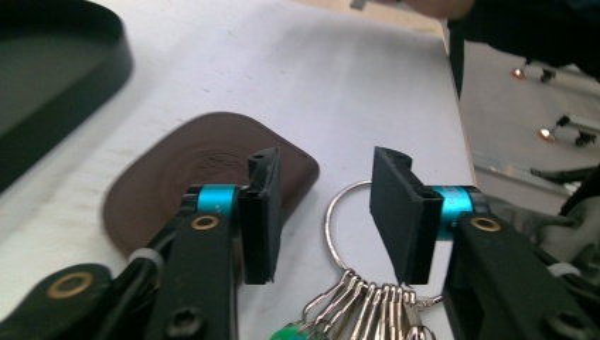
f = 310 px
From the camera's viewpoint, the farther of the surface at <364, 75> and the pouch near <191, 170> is the surface at <364, 75>.
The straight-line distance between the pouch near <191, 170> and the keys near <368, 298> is 11.7 centimeters.
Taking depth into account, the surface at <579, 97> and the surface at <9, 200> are 218.3 centimeters apart.
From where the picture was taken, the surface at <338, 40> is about 34.9 centimeters away.
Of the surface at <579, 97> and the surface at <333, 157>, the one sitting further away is the surface at <579, 97>.
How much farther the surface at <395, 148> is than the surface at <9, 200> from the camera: 7.0 centimeters.
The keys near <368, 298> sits 16.2 centimeters from the camera.
